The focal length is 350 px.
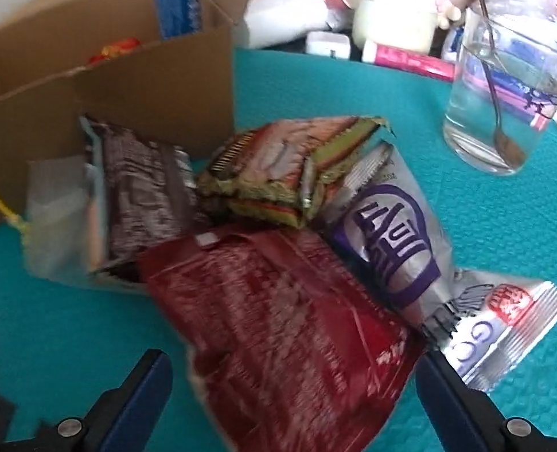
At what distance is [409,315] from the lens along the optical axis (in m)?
0.115

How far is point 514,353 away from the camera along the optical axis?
0.319 ft

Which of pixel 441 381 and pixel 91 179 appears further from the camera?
pixel 91 179

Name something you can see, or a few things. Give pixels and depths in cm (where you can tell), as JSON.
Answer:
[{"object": "red snack packet", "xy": [296, 352], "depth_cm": 10.7}, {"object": "water glass", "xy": [502, 106]}]

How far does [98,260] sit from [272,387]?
75 millimetres

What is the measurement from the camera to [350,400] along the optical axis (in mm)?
104

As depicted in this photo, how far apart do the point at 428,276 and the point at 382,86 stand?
243mm

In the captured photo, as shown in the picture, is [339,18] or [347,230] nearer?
[347,230]

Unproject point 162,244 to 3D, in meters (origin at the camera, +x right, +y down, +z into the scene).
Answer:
(-0.042, 0.006, 0.123)

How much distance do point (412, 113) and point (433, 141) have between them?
0.039 meters

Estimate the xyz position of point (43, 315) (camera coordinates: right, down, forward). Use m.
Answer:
(-0.118, 0.042, 0.145)

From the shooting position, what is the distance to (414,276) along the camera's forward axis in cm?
11.5

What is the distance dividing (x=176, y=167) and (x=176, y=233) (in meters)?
0.044

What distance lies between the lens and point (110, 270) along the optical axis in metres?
0.111

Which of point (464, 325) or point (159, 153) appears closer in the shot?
point (464, 325)

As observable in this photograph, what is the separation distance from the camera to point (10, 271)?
6.37 inches

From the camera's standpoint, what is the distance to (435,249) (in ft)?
0.401

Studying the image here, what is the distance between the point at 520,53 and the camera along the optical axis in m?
0.158
